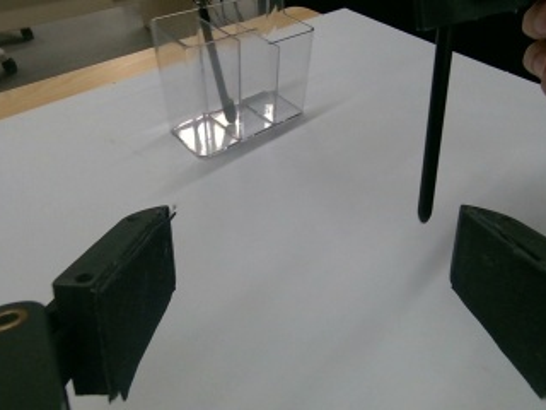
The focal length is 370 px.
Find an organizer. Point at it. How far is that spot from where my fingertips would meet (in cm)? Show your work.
Where the fingertips would meet: at (306, 229), depth ≈ 11.4 cm
Organizer: at (272, 65), depth ≈ 31.4 cm
Forward = object depth - fingertip depth = 31.4 - 11.4 = 20.0 cm
Right of the fingertips ≈ -1.2 cm
Down from the fingertips ≈ -12.6 cm
Straight-line distance = √(forward² + right² + down²) = √(20.0² + (-1.2)² + (-12.6)²) = 23.7 cm
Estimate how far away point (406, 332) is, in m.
0.225
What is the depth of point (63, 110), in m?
0.372
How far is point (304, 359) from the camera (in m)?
0.212
